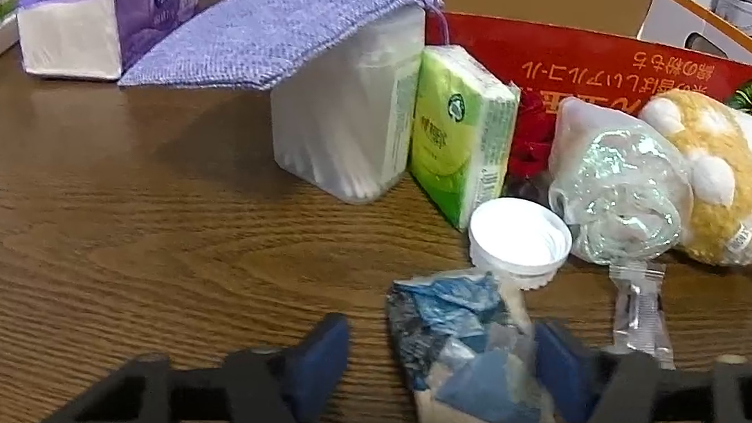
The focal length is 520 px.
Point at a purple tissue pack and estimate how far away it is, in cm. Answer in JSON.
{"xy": [90, 29], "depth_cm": 26.7}
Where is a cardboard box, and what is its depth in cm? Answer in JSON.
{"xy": [602, 38], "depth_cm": 25.5}
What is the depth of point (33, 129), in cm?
23.8
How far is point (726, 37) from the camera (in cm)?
36.3
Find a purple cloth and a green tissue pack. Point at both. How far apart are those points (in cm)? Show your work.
Purple cloth: at (263, 32), depth ≈ 17.3 cm
Green tissue pack: at (463, 129), depth ≈ 19.3 cm
Difference in the image plane ≈ 8.0 cm
Depth difference = 19.3 - 17.3 = 2.0 cm
Straight-line distance = √(difference in the image plane² + depth difference²) = √(8.0² + 2.0²) = 8.2 cm
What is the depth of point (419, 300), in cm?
15.8
